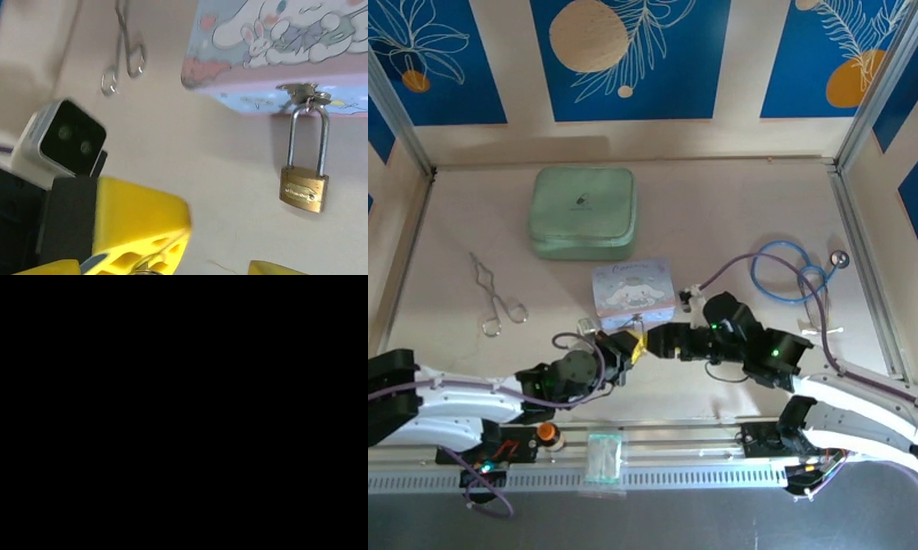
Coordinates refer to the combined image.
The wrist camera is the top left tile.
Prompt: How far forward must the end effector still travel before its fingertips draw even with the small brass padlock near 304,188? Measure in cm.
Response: The along-axis distance from the fingertips to the small brass padlock near 304,188 works out to 9.8 centimetres.

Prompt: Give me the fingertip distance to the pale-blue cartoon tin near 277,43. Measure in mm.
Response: The separation between the fingertips and the pale-blue cartoon tin near 277,43 measures 143 millimetres.

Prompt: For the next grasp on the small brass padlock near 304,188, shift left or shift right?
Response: Relative to the gripper, the small brass padlock near 304,188 is on the right.

